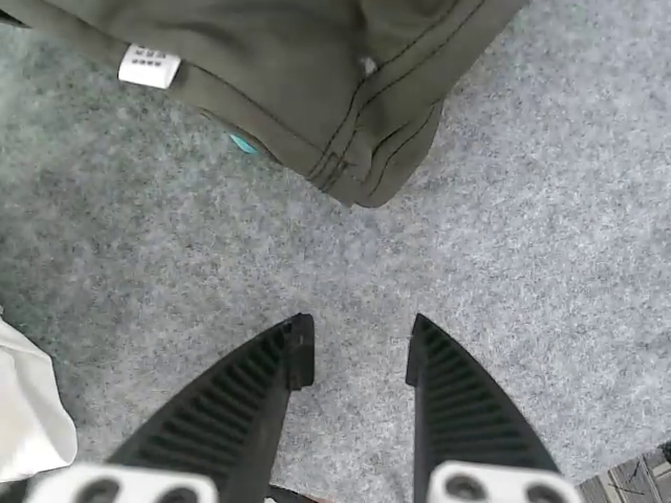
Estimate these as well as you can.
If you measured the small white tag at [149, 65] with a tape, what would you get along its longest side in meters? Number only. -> 0.016
